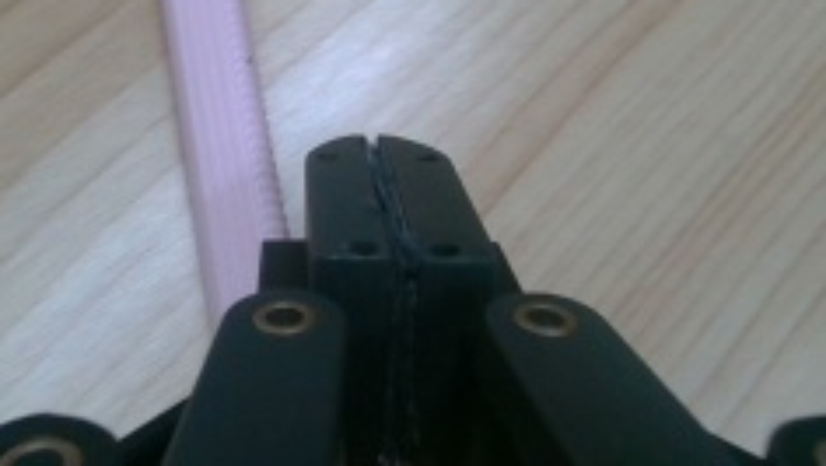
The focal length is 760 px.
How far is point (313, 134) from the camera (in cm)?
11.9
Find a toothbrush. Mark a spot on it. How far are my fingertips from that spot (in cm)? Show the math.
Where the fingertips would meet: pixel (390, 227), depth ≈ 11.2 cm
Toothbrush: pixel (208, 92), depth ≈ 11.6 cm
Ahead = object depth − fingertip depth = 11.6 − 11.2 = 0.4 cm
Right of the fingertips ≈ -2.7 cm
Down from the fingertips ≈ -2.0 cm
Distance = √(ahead² + right² + down²) = √(0.4² + (-2.7)² + (-2.0)²) = 3.4 cm
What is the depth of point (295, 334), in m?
0.071
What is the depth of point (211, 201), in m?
0.108
